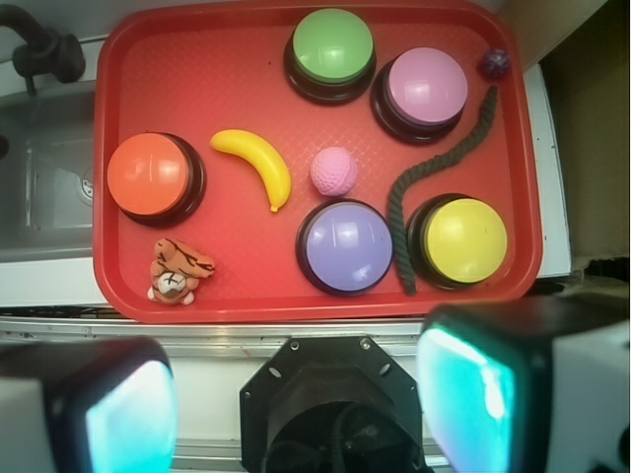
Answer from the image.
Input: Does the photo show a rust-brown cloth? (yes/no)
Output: No.
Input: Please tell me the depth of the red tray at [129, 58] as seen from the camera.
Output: 0.312 m.
